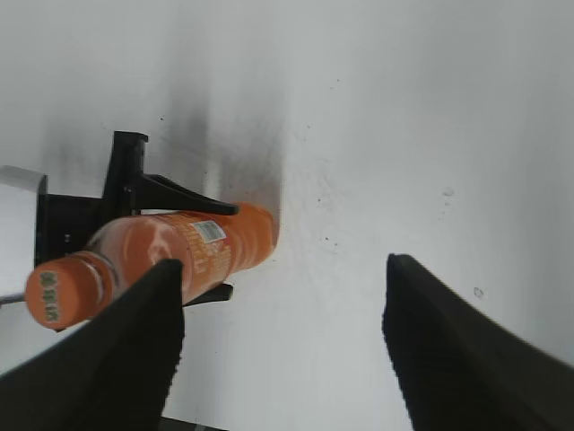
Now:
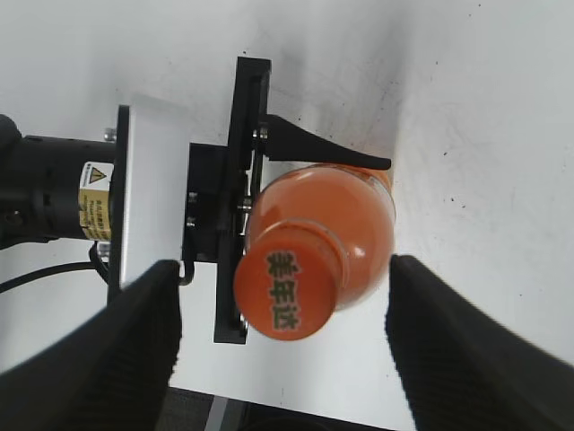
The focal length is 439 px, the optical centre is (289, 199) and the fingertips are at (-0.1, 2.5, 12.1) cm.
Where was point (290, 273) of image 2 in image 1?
[53, 285]
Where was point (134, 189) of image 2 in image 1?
out of view
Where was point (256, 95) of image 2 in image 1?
[132, 159]
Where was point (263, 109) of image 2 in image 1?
[137, 169]
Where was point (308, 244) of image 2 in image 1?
[66, 267]
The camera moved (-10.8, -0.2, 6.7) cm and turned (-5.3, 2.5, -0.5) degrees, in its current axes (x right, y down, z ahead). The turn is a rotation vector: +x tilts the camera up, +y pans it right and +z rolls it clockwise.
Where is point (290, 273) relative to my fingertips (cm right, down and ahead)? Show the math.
In image 1: (53, 285)
Lens distortion: small
Corrected for the turn = (53, 285) rotated by (5.3, -2.5, 0.5) degrees = (31, 243)
Parallax in x = 31 - 290 = -259 px
Pixels from centre = 31 - 289 = -258 px
Depth = (focal length * move right - pixels from centre * move ahead) / parallax = (439 * (-10.8) - (-258) * 6.7) / (-259) = (-4741.2 - (-1728.6)) / (-259) = -3012.6 / (-259) = 11.6 cm
Right of the camera = (x - centre x) * depth / focal length = (290 - 289) * 11.6 / 439 = 0.0 cm
Down from the camera = (y - centre y) * depth / focal length = (273 - 199) * 11.6 / 439 = 2.0 cm
From the fingertips = (right, down, depth) - fingertips = (0.0, 2.0, 11.6) - (-0.1, 2.5, 12.1) = (0.1, -0.5, -0.5) cm
Between the fingers? yes
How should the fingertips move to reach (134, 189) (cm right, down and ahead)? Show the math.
In image 1: out of view, so can't triangulate
Estimated depth: about 15.7 cm
Right of the camera = (x - centre x) * depth / focal length = (134 - 289) * 15.7 / 439 = -5.5 cm
Down from the camera = (y - centre y) * depth / focal length = (189 - 199) * 15.7 / 439 = -0.4 cm
From the fingertips = (right, down, depth) - fingertips = (-5.5, -0.4, 15.7) - (-0.1, 2.5, 12.1) = (-5.4, -2.9, 3.6) cm
Between the fingers? no
